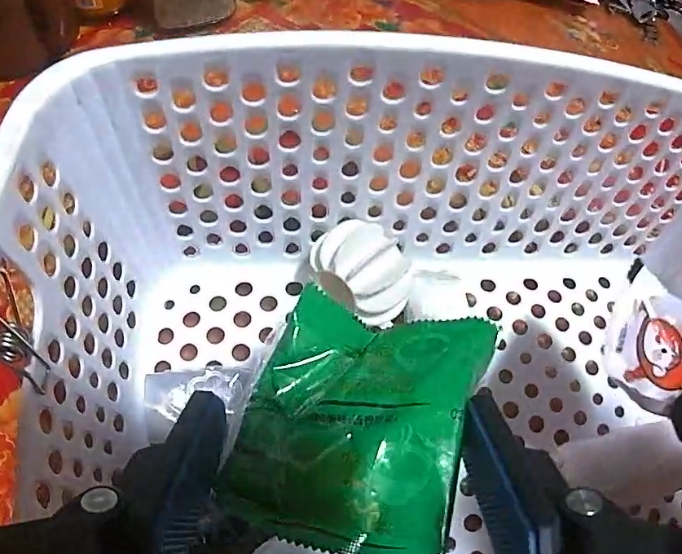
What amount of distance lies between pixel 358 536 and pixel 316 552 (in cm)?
4.3

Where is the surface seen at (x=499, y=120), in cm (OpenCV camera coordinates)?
(5.8, -5.7, 17.0)

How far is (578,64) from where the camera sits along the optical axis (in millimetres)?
149

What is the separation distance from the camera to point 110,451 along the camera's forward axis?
6.74 inches

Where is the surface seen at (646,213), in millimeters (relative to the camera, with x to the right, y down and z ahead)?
(150, -31, 213)

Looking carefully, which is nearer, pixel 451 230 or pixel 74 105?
pixel 74 105

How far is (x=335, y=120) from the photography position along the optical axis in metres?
0.170

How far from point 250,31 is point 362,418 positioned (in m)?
0.318

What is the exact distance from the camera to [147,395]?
19.8cm

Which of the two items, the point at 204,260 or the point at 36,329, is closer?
the point at 36,329

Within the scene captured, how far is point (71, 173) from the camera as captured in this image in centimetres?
14.4

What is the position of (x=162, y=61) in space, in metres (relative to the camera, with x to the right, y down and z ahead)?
(-0.055, -0.067, 0.139)

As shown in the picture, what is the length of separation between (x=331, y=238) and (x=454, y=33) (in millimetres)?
251

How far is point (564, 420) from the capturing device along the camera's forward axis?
0.203 metres

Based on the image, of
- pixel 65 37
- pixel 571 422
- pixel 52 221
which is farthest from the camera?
pixel 65 37

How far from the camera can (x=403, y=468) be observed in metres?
0.106

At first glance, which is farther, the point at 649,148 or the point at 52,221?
the point at 649,148

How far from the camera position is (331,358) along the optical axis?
13.1cm

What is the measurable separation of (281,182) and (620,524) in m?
0.164

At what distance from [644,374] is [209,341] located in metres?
0.171

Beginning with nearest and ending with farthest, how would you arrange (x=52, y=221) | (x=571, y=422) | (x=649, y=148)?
(x=52, y=221)
(x=649, y=148)
(x=571, y=422)

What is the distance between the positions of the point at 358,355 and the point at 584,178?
0.135m

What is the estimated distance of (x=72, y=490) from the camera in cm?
13.6
